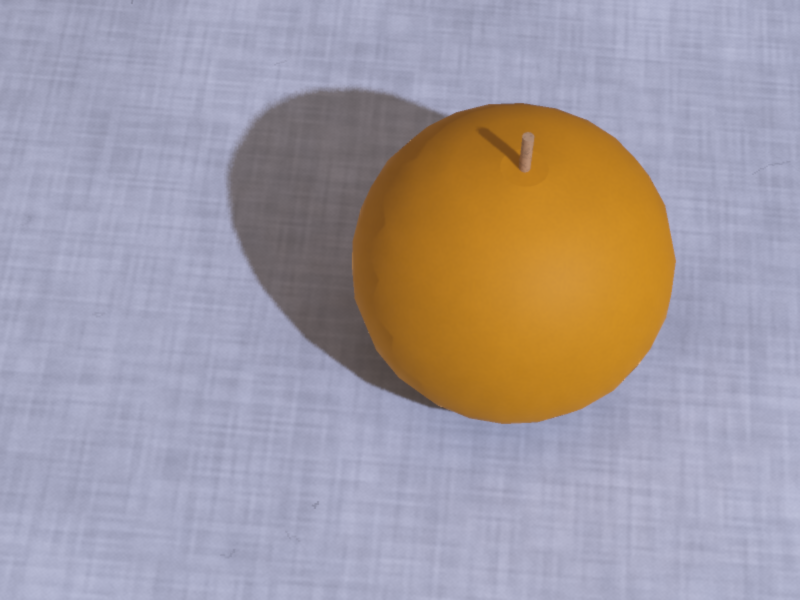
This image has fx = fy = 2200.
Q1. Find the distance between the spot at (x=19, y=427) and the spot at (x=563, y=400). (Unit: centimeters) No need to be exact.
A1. 13

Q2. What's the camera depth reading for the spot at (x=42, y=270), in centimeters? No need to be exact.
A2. 53

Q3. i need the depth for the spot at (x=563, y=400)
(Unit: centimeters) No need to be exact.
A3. 48

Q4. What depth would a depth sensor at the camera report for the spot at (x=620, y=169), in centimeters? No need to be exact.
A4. 48

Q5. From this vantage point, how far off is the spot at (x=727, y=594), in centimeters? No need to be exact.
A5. 49

